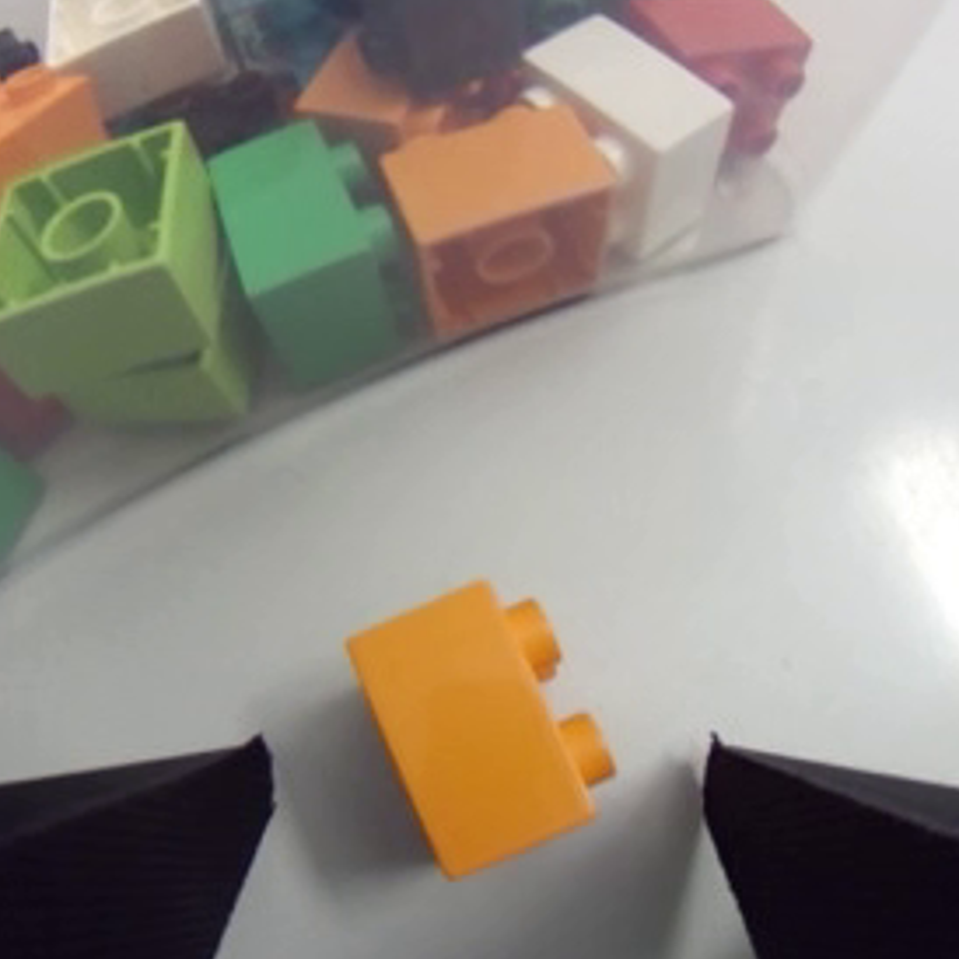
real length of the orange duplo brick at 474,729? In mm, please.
Estimated 31 mm.
